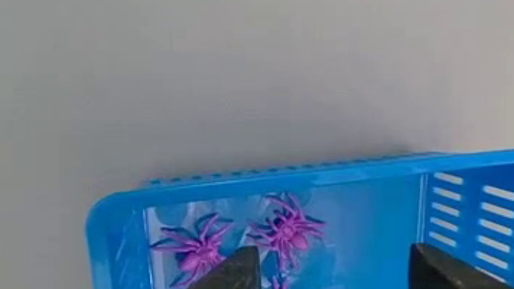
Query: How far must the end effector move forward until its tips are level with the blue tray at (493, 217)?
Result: 0.07 meters
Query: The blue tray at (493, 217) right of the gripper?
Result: yes
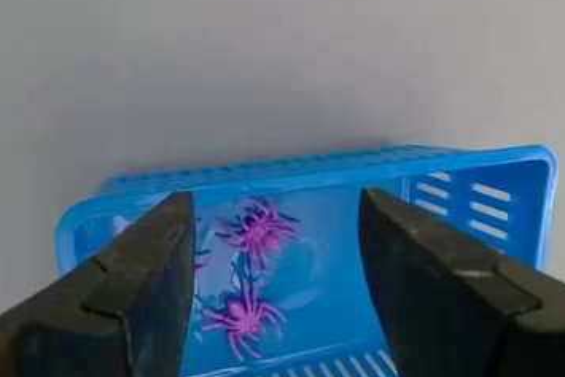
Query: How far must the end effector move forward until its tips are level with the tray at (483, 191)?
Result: 0.07 meters
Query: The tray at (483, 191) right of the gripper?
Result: yes
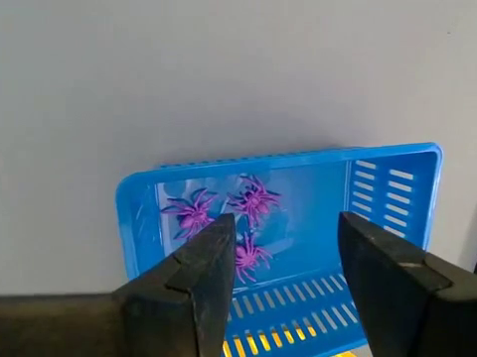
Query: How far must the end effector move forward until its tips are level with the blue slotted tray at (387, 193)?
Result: 0.08 meters
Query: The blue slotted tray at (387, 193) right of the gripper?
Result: yes
